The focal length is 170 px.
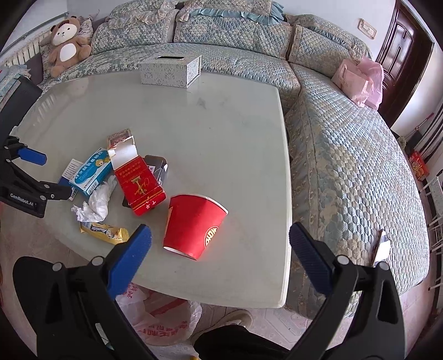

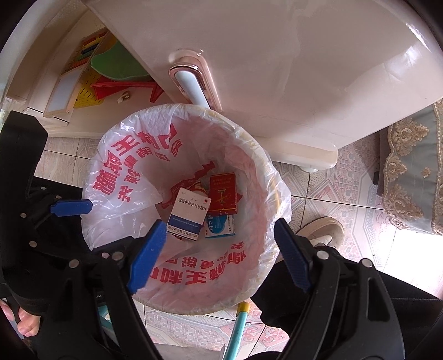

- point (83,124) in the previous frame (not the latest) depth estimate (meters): 0.37
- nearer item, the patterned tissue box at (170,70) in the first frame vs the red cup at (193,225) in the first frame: red cup
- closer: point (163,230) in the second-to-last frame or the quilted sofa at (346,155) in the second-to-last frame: point (163,230) in the second-to-last frame
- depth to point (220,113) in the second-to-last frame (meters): 0.43
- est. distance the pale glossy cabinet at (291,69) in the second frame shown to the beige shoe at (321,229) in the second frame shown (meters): 0.34
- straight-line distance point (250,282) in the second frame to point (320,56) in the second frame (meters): 0.20
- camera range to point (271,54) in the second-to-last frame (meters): 1.02
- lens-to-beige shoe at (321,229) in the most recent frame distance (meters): 0.32
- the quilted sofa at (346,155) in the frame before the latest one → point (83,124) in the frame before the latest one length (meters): 0.87
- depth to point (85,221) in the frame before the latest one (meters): 0.21
